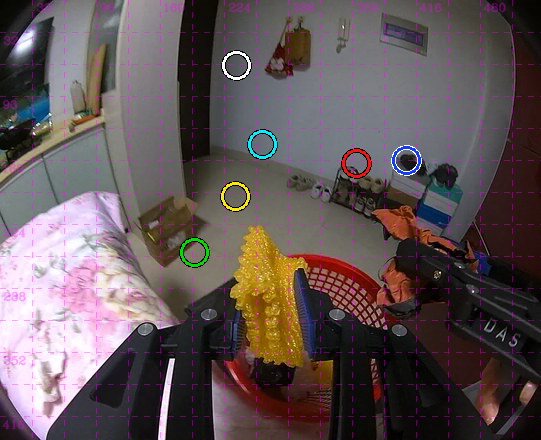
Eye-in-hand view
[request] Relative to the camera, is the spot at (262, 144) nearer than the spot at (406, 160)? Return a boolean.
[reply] false
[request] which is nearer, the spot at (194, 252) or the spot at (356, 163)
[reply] the spot at (194, 252)
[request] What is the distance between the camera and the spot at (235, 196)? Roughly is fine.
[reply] 1.6 metres
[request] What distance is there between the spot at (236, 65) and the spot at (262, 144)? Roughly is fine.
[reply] 0.9 metres
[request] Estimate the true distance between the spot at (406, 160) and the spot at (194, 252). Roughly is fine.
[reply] 1.5 metres
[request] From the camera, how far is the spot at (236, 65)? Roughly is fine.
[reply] 1.6 metres
